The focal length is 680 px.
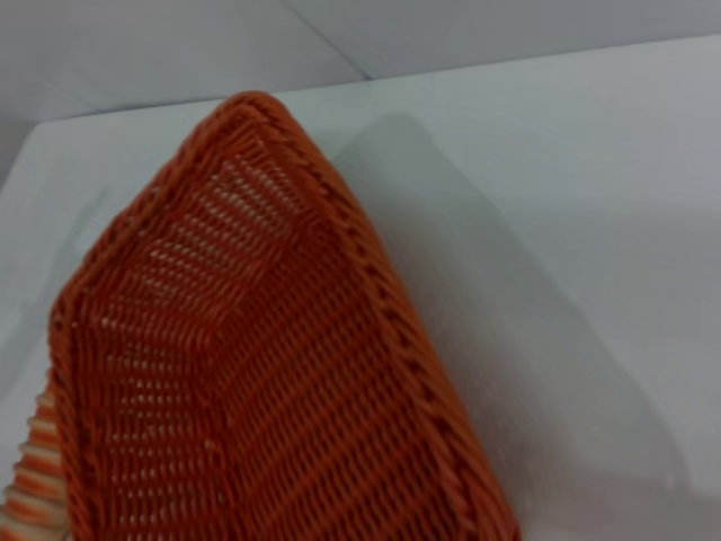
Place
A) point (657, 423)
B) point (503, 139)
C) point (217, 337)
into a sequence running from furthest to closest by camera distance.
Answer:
1. point (217, 337)
2. point (503, 139)
3. point (657, 423)

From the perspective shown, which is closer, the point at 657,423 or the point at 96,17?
the point at 657,423

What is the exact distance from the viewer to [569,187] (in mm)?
336

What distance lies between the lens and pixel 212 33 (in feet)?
1.50

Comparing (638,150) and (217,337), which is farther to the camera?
(217,337)

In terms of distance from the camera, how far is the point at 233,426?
1.389ft

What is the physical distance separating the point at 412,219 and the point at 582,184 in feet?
0.32

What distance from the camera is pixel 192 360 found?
0.46m

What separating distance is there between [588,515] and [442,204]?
0.576 ft

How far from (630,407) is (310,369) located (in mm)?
181

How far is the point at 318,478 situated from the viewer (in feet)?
1.20

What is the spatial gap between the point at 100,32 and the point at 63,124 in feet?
0.93

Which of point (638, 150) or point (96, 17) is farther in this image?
point (96, 17)

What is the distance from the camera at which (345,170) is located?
1.446 feet

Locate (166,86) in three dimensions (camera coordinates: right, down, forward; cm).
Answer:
(-16.7, -15.4, 56.9)

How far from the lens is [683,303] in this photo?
28.8 cm

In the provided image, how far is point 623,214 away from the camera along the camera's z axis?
315 mm

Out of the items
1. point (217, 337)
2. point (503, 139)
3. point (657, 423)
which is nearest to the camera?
point (657, 423)

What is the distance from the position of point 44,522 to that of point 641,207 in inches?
15.98

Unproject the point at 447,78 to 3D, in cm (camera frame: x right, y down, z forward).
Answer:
(4.7, -11.6, 40.9)

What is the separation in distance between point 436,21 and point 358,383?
0.20 m

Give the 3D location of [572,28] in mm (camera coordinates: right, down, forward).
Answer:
(100, -120, 338)

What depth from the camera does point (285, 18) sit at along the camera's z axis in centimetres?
41.0
